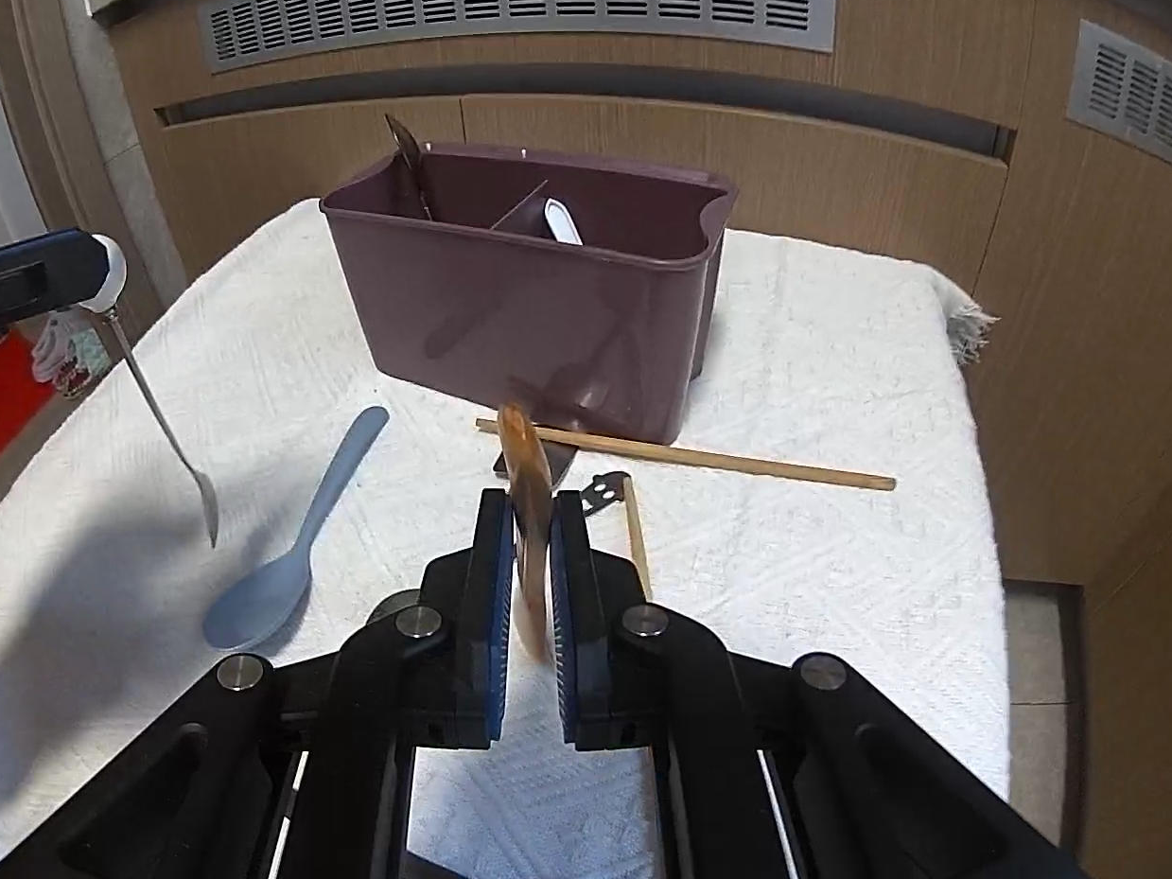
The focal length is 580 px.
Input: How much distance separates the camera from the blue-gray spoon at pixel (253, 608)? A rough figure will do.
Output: ~211 millimetres
